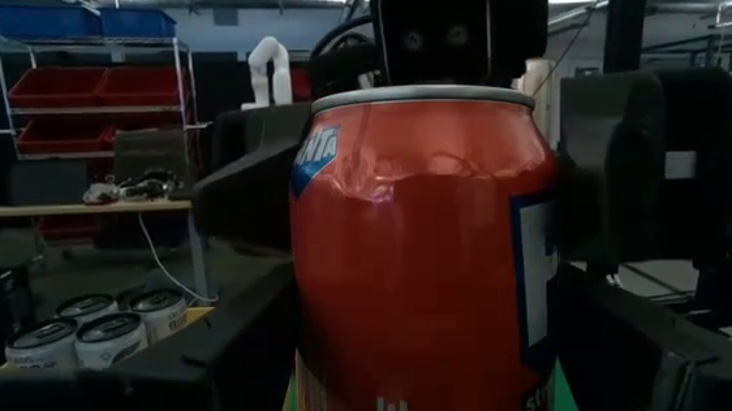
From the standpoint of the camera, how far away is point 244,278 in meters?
2.995

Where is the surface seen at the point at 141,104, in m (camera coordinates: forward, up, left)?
(3.268, 0.774, 1.723)

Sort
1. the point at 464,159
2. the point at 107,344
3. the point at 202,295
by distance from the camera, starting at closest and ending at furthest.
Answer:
the point at 464,159 < the point at 107,344 < the point at 202,295

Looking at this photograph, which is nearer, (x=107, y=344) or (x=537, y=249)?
(x=537, y=249)

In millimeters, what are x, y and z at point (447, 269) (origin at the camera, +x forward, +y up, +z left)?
(76, -12, -15)

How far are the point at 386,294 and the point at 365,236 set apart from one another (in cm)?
1.2

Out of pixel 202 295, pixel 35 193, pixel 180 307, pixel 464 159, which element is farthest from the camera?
pixel 202 295

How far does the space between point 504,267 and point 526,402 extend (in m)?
0.029

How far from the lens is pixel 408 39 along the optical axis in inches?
6.51

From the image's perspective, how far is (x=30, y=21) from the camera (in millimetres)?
3102

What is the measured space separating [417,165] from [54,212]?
255.6 centimetres

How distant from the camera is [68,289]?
270.5 cm

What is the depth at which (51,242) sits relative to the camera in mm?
3144

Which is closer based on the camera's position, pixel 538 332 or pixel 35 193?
pixel 538 332

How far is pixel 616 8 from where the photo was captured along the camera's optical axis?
1.802 feet

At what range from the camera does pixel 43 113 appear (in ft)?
10.274

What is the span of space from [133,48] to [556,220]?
4079 millimetres

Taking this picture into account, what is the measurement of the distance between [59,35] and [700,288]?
3997 mm

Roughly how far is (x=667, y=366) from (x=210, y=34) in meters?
4.800

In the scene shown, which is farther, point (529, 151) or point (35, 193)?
point (35, 193)

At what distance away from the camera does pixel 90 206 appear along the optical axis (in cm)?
216.2

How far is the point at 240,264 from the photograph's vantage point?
325.0 cm

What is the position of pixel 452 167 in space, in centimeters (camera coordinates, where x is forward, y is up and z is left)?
(7.6, 0.7, -1.6)
